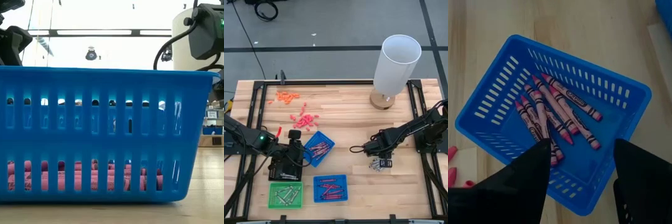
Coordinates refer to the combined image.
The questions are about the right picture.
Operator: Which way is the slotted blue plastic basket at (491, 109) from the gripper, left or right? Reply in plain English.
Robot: Relative to my fingers, the slotted blue plastic basket at (491, 109) is on my left.
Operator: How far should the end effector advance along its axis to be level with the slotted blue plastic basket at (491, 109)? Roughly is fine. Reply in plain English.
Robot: The along-axis distance from the fingertips to the slotted blue plastic basket at (491, 109) works out to 12 cm.
